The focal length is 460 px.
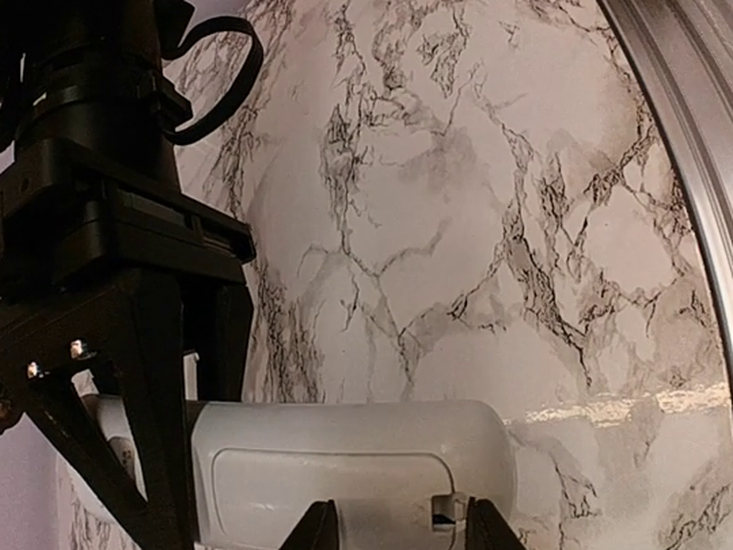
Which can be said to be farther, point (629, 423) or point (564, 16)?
point (564, 16)

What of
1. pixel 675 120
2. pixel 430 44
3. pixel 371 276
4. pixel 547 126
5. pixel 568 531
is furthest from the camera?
pixel 430 44

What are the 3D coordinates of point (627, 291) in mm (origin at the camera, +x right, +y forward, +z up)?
(122, 190, -7)

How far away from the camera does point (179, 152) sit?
48.9cm

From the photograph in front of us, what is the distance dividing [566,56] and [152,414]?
285 millimetres

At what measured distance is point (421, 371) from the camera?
240 mm

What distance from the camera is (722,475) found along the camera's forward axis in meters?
0.140

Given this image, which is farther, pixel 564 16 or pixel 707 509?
pixel 564 16

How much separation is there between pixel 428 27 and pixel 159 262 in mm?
305

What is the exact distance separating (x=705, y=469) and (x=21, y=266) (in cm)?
24.9

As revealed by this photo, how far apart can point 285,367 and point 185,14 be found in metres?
0.218

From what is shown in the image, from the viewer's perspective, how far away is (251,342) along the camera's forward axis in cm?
32.3

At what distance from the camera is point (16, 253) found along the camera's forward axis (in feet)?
0.286

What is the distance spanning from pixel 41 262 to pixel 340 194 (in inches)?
9.30

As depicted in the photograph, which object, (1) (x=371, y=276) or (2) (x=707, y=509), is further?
(1) (x=371, y=276)

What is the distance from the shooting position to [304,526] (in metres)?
0.080

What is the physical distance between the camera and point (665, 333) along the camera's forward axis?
0.174 meters

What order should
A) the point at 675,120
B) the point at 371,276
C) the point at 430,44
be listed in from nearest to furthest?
the point at 675,120
the point at 371,276
the point at 430,44

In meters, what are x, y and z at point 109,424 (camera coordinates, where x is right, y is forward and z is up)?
(-0.077, 0.117, -0.044)

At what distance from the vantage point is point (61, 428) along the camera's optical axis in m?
0.104

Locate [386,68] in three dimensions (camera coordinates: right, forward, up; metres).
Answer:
(0.014, 0.332, 0.160)

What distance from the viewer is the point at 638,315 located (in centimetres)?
18.4
